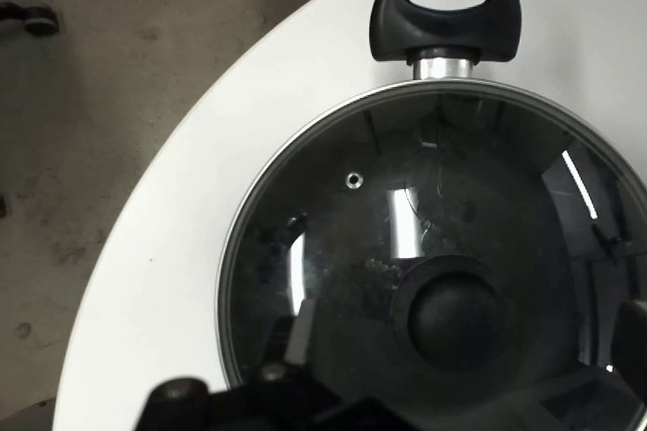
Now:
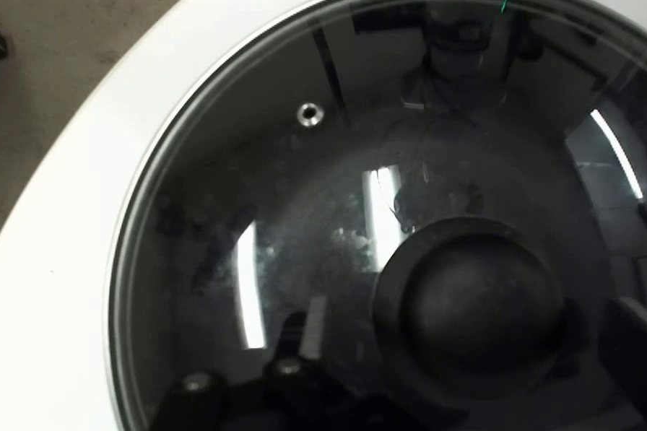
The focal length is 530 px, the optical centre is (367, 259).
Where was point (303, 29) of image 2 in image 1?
[352, 111]
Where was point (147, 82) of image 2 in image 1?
[223, 115]
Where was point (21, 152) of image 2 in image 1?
[73, 123]
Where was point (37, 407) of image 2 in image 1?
[140, 360]
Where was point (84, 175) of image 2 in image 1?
[174, 186]
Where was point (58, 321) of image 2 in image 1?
[155, 297]
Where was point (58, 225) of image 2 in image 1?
[155, 224]
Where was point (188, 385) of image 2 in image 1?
on the gripper
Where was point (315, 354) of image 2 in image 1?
on the gripper
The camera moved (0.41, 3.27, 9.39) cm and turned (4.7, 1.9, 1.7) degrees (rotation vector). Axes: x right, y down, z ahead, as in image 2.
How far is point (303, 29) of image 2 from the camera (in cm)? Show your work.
In image 1: (352, 111)
Lens distortion: small
Without the rotation = (352, 111) rotated by (-4.7, -1.9, -1.7) degrees = (331, 157)
Disparity in y = 157 - 29 = 128 px
Pixels from centre = 157 - 259 = -102 px
Depth = (focal length × move down - pixels from centre × move ahead) / disparity = (530 × 3.27 - (-102) × 9.39) / 128 = (1733.1 - (-957.78)) / 128 = 2690.88 / 128 = 21.0 cm
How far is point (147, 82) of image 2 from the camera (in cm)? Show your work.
In image 1: (223, 115)
Lens distortion: small
Without the rotation = (223, 115) rotated by (-4.7, -1.9, -1.7) degrees = (203, 164)
Disparity in y = 164 - 82 = 82 px
Pixels from centre = 164 - 259 = -95 px
Depth = (focal length × move down - pixels from centre × move ahead) / disparity = (530 × 3.27 - (-95) × 9.39) / 82 = (1733.1 - (-892.05)) / 82 = 2625.15 / 82 = 32.0 cm
